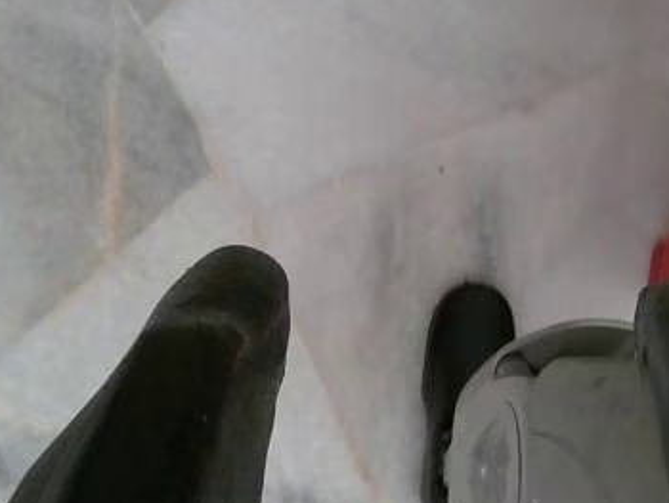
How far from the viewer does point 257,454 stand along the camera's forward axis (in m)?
0.09

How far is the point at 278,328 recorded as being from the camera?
0.314ft

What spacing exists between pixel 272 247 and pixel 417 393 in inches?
6.48

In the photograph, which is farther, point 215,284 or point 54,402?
point 54,402

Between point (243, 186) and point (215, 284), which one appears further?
point (243, 186)

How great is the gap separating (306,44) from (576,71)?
0.724ft

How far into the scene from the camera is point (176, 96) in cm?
64.7

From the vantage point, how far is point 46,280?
654mm

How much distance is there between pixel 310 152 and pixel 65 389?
275 mm

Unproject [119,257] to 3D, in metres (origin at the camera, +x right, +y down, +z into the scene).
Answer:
(-0.172, 0.004, 0.649)

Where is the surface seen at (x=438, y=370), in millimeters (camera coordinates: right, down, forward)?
(82, 93, 607)

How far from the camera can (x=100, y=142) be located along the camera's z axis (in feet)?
2.14

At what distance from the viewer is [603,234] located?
61.3 cm

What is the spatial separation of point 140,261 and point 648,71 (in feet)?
1.45

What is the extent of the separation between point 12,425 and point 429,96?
42.9 cm

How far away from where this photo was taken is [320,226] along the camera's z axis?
63.2cm

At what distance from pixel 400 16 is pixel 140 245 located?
0.28m

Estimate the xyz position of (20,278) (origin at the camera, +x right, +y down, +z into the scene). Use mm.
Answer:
(-253, 21, 657)

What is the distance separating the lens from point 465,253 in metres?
0.62

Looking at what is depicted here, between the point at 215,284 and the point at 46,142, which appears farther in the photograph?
the point at 46,142

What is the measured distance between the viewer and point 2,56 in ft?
2.18
